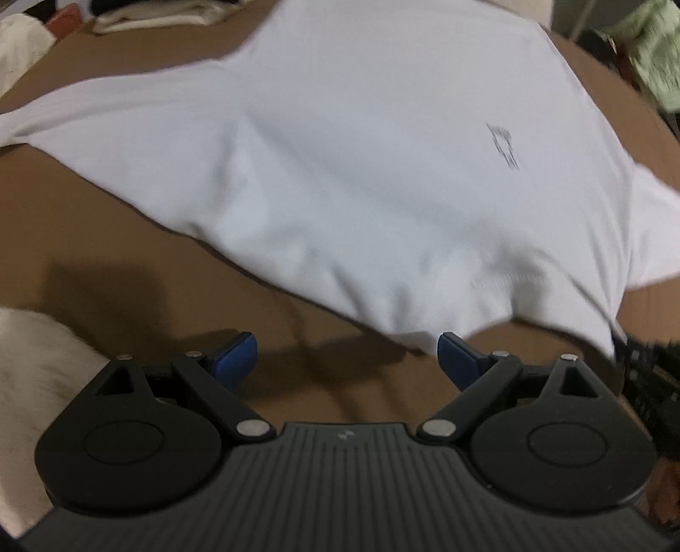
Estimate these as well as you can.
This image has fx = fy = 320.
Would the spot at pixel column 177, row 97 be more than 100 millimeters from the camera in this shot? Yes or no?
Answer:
yes
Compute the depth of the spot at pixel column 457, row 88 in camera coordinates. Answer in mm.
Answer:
275 millimeters
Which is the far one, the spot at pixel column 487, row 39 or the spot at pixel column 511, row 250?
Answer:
the spot at pixel column 487, row 39
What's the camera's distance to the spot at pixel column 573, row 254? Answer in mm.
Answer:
216 millimeters
